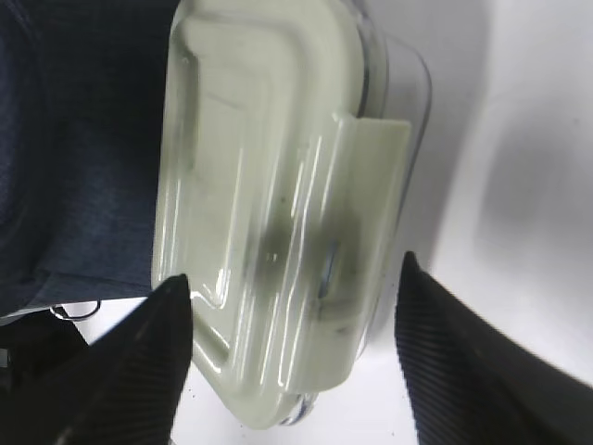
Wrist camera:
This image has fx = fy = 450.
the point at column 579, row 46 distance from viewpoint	0.120 meters
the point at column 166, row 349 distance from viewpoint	0.097 meters
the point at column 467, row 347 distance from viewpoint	0.082 meters
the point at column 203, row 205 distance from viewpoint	0.166 meters
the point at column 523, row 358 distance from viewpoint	0.078 meters
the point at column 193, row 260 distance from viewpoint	0.175 meters
